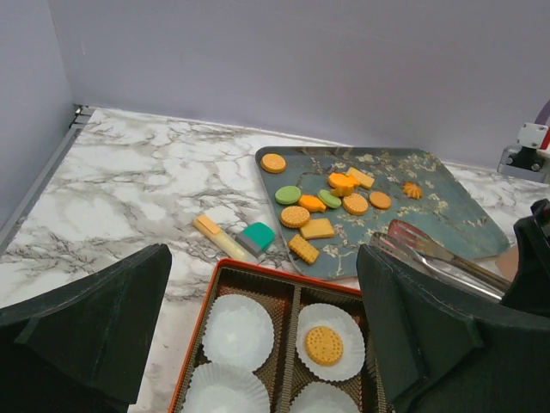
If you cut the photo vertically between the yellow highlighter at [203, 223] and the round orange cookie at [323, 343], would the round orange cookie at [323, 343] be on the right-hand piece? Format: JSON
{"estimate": "yes"}
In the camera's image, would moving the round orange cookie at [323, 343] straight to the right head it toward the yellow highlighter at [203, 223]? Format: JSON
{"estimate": "no"}
